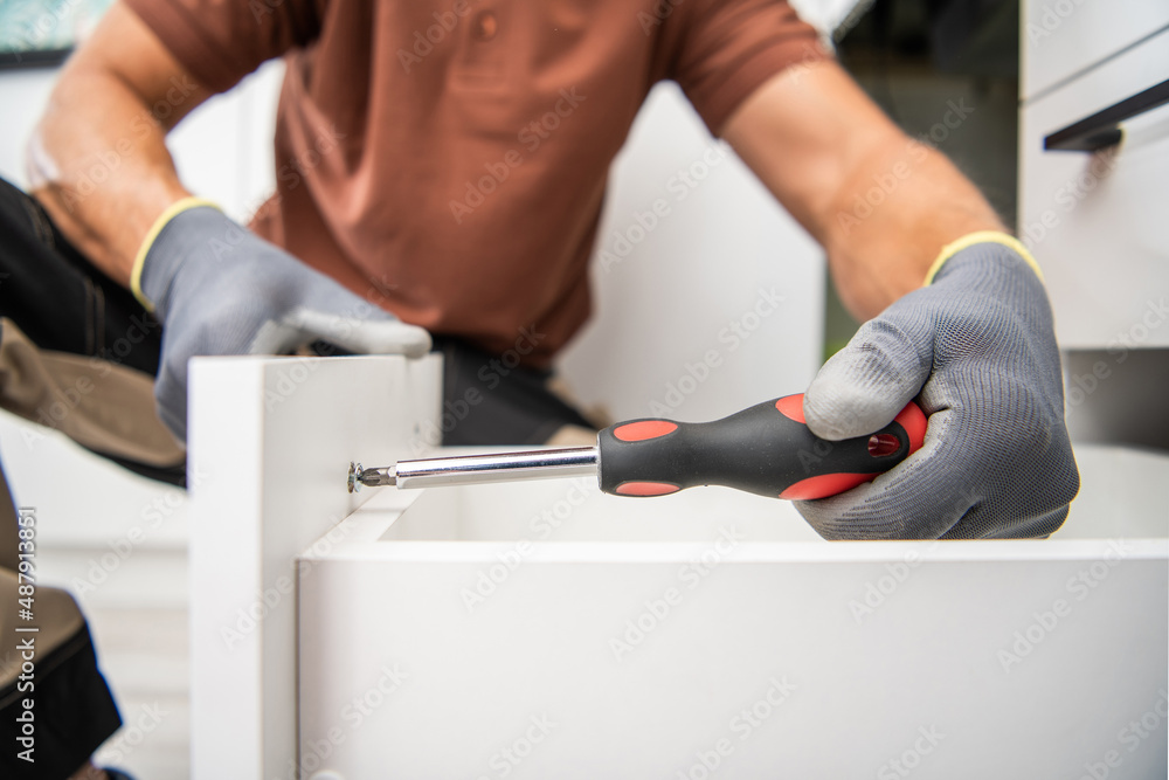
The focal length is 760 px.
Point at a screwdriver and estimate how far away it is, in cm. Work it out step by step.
Position in the image: (690, 455)
Edge pixels: (348, 474), (919, 446)
Apparent size = √((919 − 348)² + (474 − 446)²) = 572 px
Actual size ≈ 21.2 cm
Distance from the camera = focal length × actual size / apparent size = 760 × 21.2 / 572 = 28.2 cm
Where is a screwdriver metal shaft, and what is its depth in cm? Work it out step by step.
Position in the image: (477, 468)
Edge pixels: (348, 480), (596, 458)
Apparent size = √((596 − 348)² + (480 − 458)²) = 249 px
Actual size ≈ 9.3 cm
Distance from the camera = focal length × actual size / apparent size = 760 × 9.3 / 249 = 28.4 cm
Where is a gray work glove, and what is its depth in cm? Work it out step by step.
Position in the image: (962, 404)
Edge pixels: (915, 537), (1002, 244)
Apparent size = √((1002 − 915)² + (537 − 244)²) = 306 px
Actual size ≈ 11.9 cm
Distance from the camera = focal length × actual size / apparent size = 760 × 11.9 / 306 = 29.6 cm
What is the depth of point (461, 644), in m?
0.245
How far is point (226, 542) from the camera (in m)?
0.234
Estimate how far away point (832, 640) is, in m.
0.246
